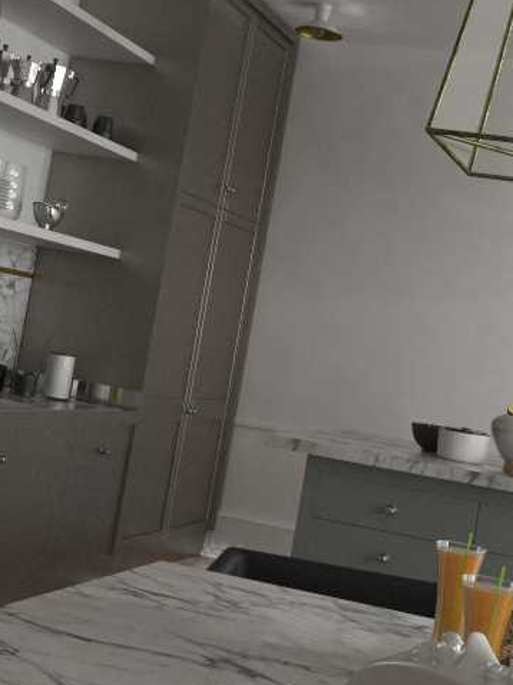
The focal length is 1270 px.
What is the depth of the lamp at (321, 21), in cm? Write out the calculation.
Endpoints: (296, 31), (338, 31)
Actual size ≈ 17.4 cm
Apparent size = 338 - 296 = 42 px
Distance from the camera = focal length × actual size / apparent size = 1270 × 17.4 / 42 = 526.1 cm
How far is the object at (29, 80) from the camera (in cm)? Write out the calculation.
Endpoints: (29, 55), (29, 102)
Actual size ≈ 15.0 cm
Apparent size = 102 - 55 = 47 px
Distance from the camera = focal length × actual size / apparent size = 1270 × 15.0 / 47 = 405.3 cm
